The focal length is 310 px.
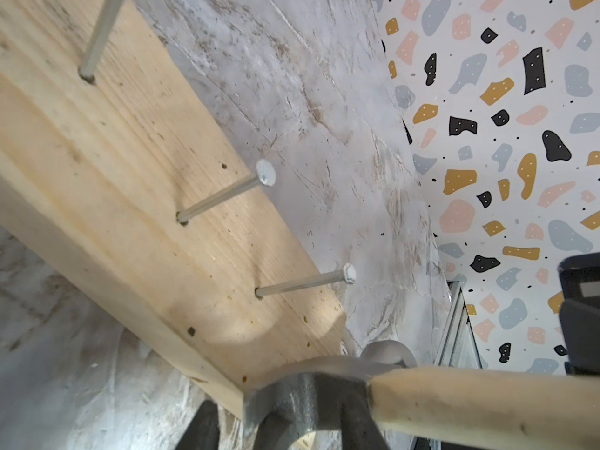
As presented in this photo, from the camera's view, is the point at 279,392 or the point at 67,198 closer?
the point at 67,198

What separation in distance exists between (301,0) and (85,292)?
1.021ft

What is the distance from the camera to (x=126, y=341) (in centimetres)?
12.6

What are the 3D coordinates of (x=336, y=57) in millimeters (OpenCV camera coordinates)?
(38, -170, 357)

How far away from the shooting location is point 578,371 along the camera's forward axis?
0.345 ft

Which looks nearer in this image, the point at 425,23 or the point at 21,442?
the point at 21,442

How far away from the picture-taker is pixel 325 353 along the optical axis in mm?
174

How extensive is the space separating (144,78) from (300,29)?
0.23 metres

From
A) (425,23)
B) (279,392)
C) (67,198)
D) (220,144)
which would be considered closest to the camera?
(67,198)

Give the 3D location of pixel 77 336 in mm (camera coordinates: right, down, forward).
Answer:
(-86, 40, 112)

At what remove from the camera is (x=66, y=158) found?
87mm

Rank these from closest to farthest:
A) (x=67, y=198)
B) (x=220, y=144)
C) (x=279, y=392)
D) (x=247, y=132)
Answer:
(x=67, y=198) → (x=279, y=392) → (x=220, y=144) → (x=247, y=132)

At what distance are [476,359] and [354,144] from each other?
1.690ft

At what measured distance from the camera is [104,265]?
3.56 inches

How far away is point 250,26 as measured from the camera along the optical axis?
0.781ft

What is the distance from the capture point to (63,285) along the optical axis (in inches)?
4.37

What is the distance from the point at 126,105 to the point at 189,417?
0.13 meters

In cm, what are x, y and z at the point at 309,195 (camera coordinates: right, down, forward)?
(0.6, -2.2, 26.3)

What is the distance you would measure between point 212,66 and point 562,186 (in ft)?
1.82

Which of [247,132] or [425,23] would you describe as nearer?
[247,132]

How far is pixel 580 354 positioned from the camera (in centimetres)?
10.4

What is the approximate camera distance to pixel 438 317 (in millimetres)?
490

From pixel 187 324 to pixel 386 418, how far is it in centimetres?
7.5
